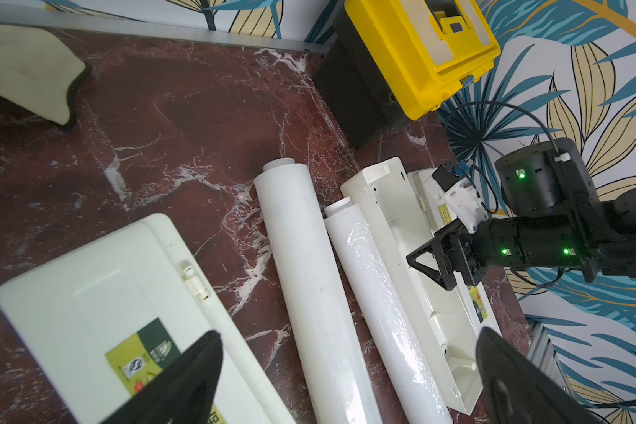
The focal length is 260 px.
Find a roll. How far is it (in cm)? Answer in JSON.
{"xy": [330, 351], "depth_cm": 26.6}
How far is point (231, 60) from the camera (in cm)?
36.7
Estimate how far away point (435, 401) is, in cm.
32.8
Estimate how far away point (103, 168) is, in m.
0.25
